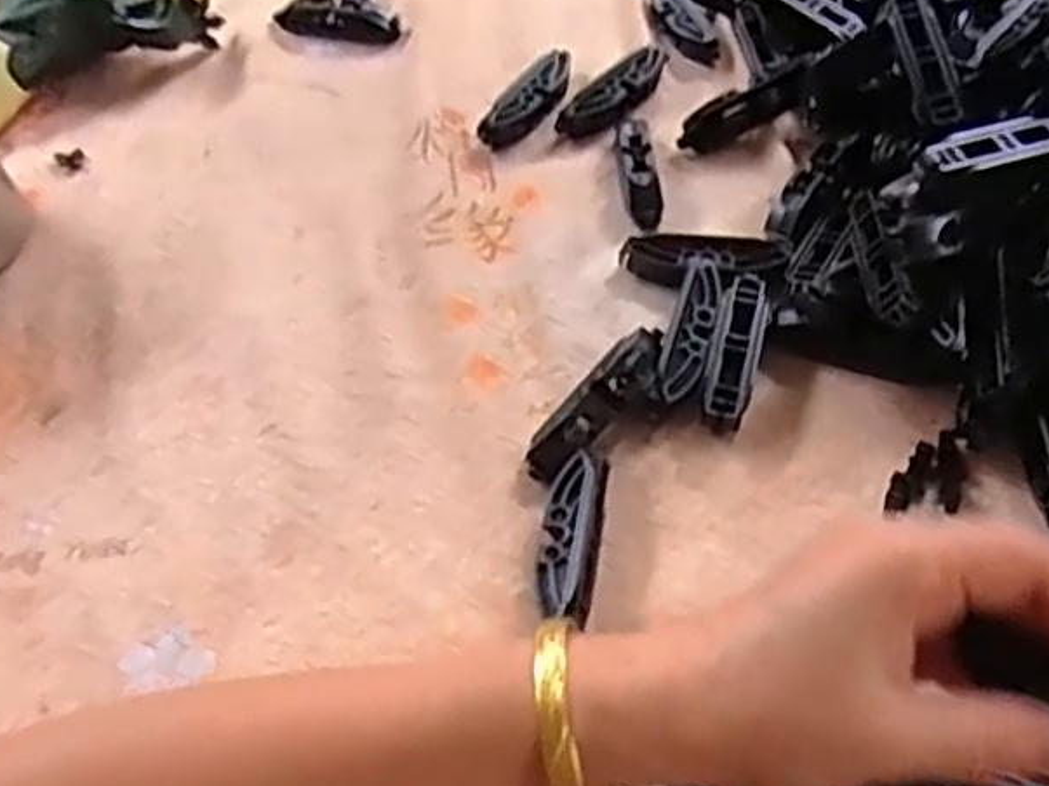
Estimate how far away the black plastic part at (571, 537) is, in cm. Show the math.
Edge pixels: (584, 448), (559, 618)
Actual size ≈ 6.2 cm
Size in pixels = √((584 - 559)² + (618 - 448)²) = 172 px
Focal length ≈ 1020 px
Distance = focal length · actual size / size in pixels = 1020 · 6.2 / 172 = 36.8 cm
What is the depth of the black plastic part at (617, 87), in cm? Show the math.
Edge pixels: (561, 136), (665, 53)
Actual size ≈ 7.1 cm
Size in pixels = √((665 - 561)² + (136 - 53)²) = 133 px
Distance = focal length · actual size / size in pixels = 1020 · 7.1 / 133 = 54.5 cm
